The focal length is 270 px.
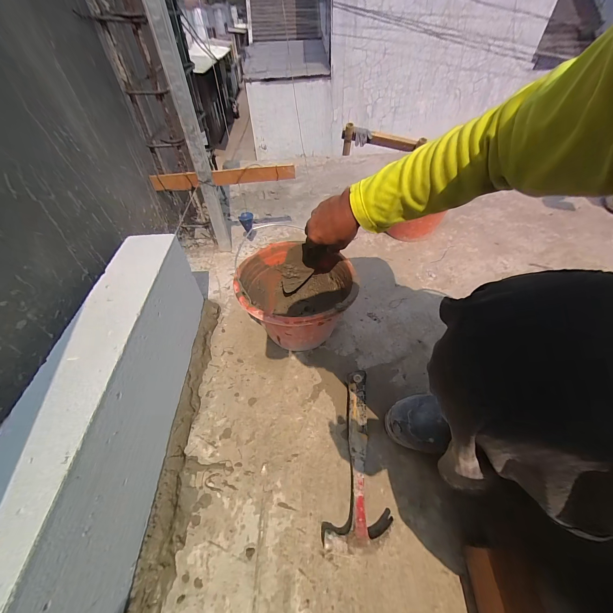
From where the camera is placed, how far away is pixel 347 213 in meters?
0.420

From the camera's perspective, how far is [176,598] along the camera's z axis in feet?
1.186

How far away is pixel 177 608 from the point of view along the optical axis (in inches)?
13.99

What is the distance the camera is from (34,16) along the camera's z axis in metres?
0.425

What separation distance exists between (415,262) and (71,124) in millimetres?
828

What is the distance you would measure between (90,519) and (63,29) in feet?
2.530

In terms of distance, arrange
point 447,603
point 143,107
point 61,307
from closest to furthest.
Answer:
point 447,603, point 61,307, point 143,107

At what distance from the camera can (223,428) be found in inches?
20.14

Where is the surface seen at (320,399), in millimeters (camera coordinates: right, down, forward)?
(27, 184, 538)

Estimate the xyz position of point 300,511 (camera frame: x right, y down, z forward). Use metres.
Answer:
(-0.010, 0.315, 0.419)

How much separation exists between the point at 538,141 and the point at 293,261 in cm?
42.9

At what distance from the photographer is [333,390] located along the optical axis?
1.802ft

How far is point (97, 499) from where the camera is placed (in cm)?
30.3

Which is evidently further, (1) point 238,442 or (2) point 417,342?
(2) point 417,342

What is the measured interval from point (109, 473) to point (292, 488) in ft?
0.852

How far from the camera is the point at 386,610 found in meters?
0.348

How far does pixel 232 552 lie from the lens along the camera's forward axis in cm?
39.1

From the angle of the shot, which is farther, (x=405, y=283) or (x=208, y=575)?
(x=405, y=283)

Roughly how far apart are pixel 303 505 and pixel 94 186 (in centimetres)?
68.2

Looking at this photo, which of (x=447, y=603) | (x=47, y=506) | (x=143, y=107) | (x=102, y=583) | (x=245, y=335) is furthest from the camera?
(x=143, y=107)

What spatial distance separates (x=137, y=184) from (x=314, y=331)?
0.572m

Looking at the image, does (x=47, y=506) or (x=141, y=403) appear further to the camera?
(x=141, y=403)

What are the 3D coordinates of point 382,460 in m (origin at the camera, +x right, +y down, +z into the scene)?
(0.131, 0.264, 0.468)
